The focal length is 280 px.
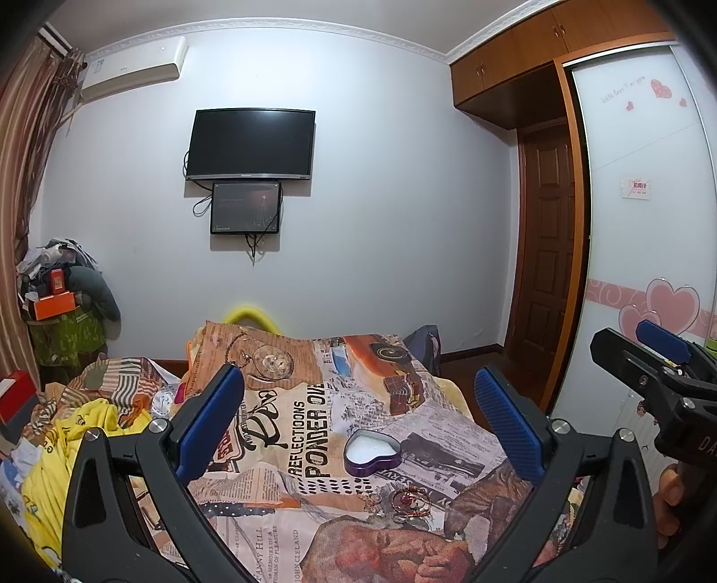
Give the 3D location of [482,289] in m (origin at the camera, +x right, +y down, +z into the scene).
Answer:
(1.010, 0.002, 2.102)

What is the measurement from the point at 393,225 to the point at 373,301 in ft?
1.668

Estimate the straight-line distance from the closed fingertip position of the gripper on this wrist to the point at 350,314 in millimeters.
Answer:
1631

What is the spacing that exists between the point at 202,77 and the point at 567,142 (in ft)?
8.386

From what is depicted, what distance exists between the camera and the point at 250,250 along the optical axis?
1.480 m

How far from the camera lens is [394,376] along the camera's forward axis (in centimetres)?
83.3

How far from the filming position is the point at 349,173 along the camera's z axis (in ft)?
5.182

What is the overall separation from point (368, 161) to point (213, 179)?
0.939m

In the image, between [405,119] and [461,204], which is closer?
[405,119]

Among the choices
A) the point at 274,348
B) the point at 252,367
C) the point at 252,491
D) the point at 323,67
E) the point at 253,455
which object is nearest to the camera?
the point at 252,491

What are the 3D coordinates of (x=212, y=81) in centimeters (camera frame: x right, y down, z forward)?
(-91.5, -129.2, 116.6)

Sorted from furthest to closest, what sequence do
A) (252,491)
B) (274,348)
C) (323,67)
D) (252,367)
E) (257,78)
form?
(323,67) → (257,78) → (274,348) → (252,367) → (252,491)

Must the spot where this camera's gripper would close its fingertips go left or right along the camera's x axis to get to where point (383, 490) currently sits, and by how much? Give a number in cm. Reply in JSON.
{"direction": "right", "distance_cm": 3.7}

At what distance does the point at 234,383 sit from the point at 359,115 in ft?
6.011

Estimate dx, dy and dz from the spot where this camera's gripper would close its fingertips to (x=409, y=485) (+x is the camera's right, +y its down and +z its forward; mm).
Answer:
(79, 275, 220)

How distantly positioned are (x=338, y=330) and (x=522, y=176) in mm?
1941

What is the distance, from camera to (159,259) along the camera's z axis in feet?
4.246

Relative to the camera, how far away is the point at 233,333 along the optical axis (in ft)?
2.670

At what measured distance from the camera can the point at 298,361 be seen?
822mm

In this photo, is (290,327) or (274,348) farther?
(290,327)

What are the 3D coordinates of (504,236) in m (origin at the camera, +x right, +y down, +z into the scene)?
(1.232, -0.448, 2.087)

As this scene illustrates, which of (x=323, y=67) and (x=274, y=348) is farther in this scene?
(x=323, y=67)

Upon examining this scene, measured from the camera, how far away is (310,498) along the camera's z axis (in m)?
0.300

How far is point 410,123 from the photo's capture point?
1637mm

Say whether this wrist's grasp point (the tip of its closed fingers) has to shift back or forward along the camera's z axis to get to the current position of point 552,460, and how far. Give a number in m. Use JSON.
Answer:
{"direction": "back", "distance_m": 0.080}

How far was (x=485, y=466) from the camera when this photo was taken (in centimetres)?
37.5

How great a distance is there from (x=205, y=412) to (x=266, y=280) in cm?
154.9
